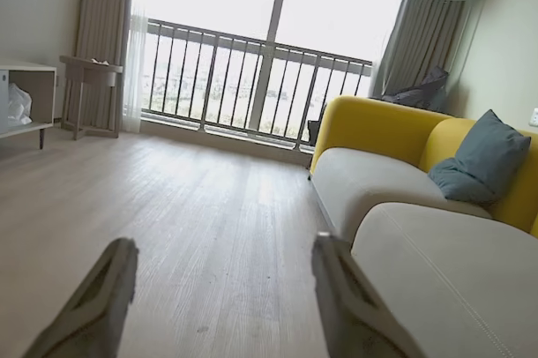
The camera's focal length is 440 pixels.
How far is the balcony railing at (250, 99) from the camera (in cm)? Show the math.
Actual span ≈ 75.6 cm
Edges: (244, 133), (262, 39)
Span in the image = sqrt((262 - 244)^2 + (133 - 39)^2) = 96 px
Distance = focal length * actual span / span in the image = 440 * 75.6 / 96 = 346.5 cm
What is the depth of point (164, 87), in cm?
357.5
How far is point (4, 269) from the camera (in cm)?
128.5
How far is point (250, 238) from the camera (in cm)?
184.6
